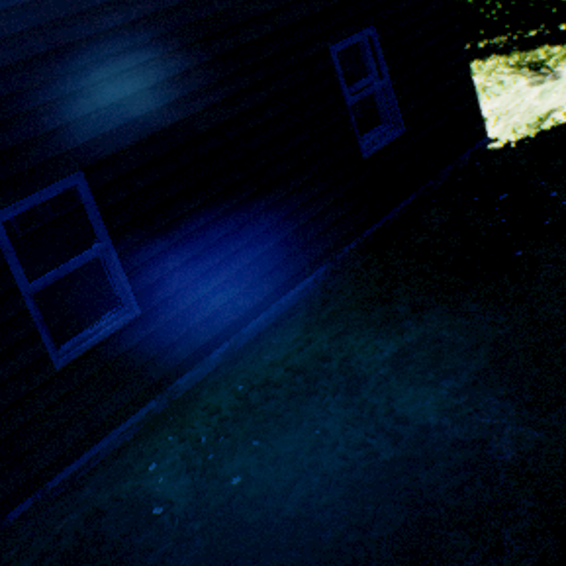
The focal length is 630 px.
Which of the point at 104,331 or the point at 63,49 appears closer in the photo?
the point at 63,49

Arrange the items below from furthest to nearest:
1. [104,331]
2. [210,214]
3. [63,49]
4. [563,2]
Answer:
1. [563,2]
2. [210,214]
3. [104,331]
4. [63,49]

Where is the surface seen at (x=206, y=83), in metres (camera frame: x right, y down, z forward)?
(-0.85, -2.22, 6.71)

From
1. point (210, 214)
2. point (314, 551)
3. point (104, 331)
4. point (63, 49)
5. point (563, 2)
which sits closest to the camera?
point (314, 551)

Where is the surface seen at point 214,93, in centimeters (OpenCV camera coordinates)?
(-77, -213, 680)

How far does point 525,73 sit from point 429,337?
8689 millimetres

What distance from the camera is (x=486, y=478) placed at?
4.29 metres

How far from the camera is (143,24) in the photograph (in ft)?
19.8

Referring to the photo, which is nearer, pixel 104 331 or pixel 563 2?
pixel 104 331

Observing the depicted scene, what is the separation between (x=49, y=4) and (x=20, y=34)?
1.43ft

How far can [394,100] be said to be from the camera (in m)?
9.09

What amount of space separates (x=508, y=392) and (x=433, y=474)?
0.86 m

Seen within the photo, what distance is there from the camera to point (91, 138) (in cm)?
576

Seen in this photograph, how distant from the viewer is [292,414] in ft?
17.6

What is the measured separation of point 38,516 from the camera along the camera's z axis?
552 cm

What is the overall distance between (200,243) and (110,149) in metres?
1.51

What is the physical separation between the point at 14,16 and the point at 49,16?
14.0 inches

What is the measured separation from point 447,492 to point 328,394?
4.50ft

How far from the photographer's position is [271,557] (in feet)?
13.8

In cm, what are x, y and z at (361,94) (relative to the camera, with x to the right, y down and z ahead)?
(103, -257, 858)

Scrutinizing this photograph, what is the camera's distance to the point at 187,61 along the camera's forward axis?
6.48m

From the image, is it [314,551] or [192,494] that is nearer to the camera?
[314,551]

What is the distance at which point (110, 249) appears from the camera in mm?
6056
